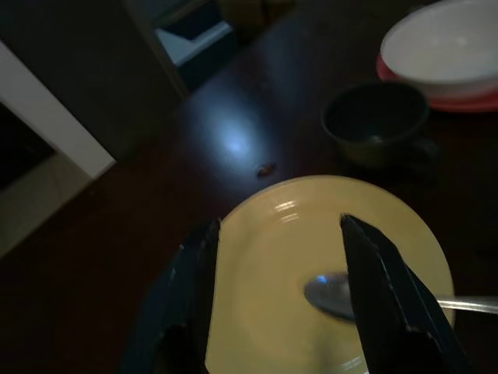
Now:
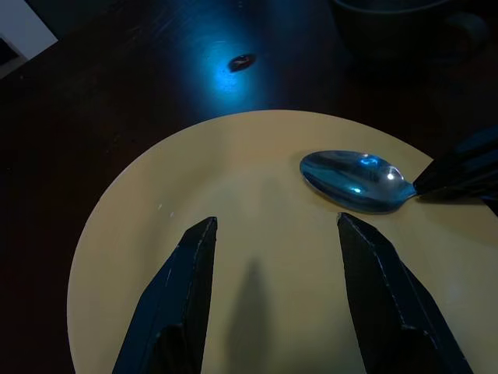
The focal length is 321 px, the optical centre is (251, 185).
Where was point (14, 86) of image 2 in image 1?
[86, 201]
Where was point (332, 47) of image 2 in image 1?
[333, 153]
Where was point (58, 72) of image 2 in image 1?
[120, 186]
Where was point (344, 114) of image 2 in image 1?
hidden
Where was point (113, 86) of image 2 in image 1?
[167, 196]
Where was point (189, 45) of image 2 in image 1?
[222, 157]
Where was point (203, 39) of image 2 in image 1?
[232, 151]
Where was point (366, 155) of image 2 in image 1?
hidden
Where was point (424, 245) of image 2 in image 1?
hidden
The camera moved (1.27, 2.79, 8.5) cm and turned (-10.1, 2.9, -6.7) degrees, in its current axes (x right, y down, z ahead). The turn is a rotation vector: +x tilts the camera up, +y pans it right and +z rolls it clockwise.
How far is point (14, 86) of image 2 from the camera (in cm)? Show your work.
In image 1: (86, 201)
Lens distortion: small
With the camera's turn undone = (86, 201) rotated by (10.1, -2.9, 6.7) degrees = (65, 123)
Parallax in x = 65 - 14 = 51 px
Pixels from centre = 65 - 251 = -186 px
Depth = (focal length * move right - pixels from centre * move ahead) / parallax = (321 * 1.27 - (-186) * 8.5) / 51 = (407.67 - (-1581)) / 51 = 1988.67 / 51 = 39.0 cm
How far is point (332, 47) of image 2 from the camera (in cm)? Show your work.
In image 1: (333, 153)
Lens distortion: small
With the camera's turn undone = (333, 153) rotated by (10.1, -2.9, 6.7) degrees = (325, 104)
Parallax in y = 104 - 47 = 57 px
Pixels from centre = 104 - 185 = -81 px
Depth = (focal length * move down - pixels from centre * move ahead) / parallax = (321 * 2.79 - (-81) * 8.5) / 57 = (895.59 - (-688.5)) / 57 = 1584.09 / 57 = 27.8 cm
